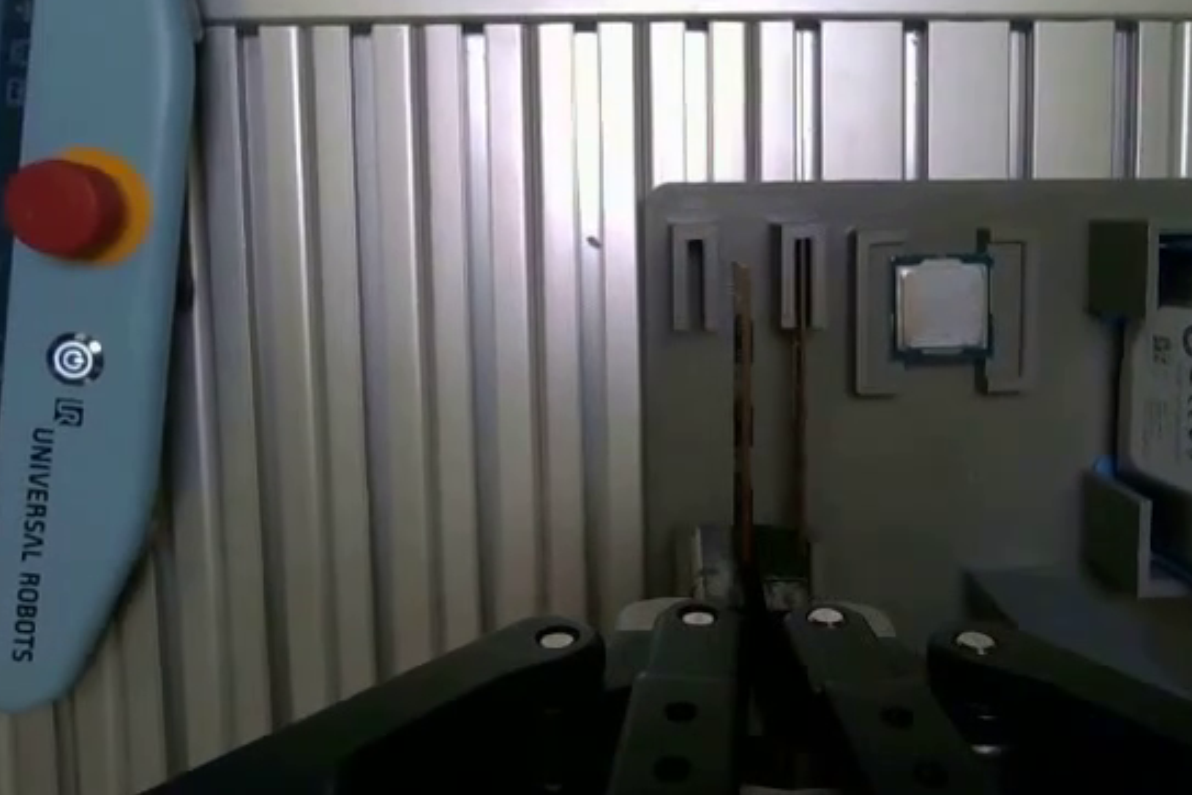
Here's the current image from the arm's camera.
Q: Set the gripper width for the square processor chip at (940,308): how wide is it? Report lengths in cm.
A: Roughly 3.3 cm.
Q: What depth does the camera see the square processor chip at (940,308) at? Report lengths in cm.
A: 30.1 cm or so.
